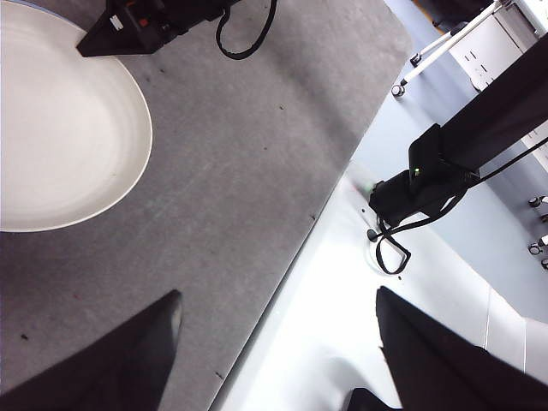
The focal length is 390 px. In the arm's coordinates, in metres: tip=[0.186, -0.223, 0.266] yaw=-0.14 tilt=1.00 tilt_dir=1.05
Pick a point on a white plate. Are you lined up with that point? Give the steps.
White plate: at (60, 128)
Spot straight below the gripper: (126, 383)
Offset right in the picture: about -0.098 m
Offset up in the picture: about 0.195 m
Picture right, in the arm's axes = (cos(yaw), sin(yaw)) = (cos(-0.14), sin(-0.14)) = (0.990, -0.140)
Picture up, in the arm's axes = (-sin(yaw), cos(yaw)) = (0.140, 0.990)
Move = offset right * picture right + offset up * picture up = -0.098 * (0.990, -0.140) + 0.195 * (0.140, 0.990) = (-0.070, 0.207) m
Goal = tip + move = (0.186, -0.223) + (-0.070, 0.207) = (0.116, -0.016) m
Length of the move = sqrt((-0.070)^2 + 0.207^2) = 0.219 m
Lined up (within 0.02 m)? 0.219 >= 0.02, so no
